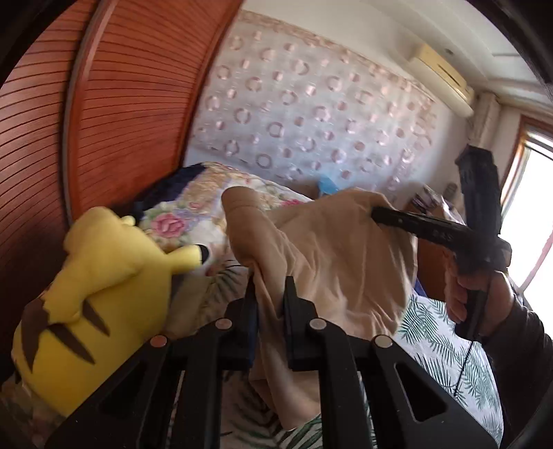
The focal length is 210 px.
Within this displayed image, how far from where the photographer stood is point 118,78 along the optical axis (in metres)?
0.345

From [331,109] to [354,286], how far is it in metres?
1.893

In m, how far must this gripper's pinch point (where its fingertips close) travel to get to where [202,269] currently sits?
0.435

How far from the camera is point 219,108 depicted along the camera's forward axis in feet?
5.457

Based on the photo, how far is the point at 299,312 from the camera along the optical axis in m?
0.088

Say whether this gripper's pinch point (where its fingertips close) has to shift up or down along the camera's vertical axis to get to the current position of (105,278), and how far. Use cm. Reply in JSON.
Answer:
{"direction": "down", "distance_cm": 2.8}

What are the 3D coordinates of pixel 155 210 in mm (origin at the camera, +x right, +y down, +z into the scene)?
(-357, -72, 604)

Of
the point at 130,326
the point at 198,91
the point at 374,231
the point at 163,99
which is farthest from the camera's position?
the point at 198,91

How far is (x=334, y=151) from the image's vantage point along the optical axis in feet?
5.915

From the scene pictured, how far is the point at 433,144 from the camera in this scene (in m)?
1.607

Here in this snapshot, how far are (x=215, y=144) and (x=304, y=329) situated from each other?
2020 millimetres

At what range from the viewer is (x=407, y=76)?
1.312m

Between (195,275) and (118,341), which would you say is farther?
(195,275)

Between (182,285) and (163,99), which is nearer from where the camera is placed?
(182,285)

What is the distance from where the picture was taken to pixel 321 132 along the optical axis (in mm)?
1722

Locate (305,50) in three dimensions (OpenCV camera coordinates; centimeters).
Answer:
(30.8, -158.8, 134.6)

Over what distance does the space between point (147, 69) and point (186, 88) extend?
0.321 metres

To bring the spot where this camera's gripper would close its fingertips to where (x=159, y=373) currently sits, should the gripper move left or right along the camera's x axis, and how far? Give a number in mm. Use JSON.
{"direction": "left", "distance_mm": 35}

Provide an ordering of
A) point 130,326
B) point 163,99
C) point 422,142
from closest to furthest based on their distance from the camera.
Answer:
point 130,326, point 163,99, point 422,142

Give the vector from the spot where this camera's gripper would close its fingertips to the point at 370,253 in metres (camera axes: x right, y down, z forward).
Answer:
(0.097, -0.015, 0.058)

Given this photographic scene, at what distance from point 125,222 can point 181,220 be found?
189mm

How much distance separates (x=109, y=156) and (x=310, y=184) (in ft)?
5.701

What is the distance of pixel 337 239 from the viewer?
20.0 centimetres

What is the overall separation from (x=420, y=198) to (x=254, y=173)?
5.676 feet

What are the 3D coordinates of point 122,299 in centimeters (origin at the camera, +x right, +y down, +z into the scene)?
(-22.5, 10.2, 26.2)

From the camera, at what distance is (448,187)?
5.805ft

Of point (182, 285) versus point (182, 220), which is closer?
point (182, 285)
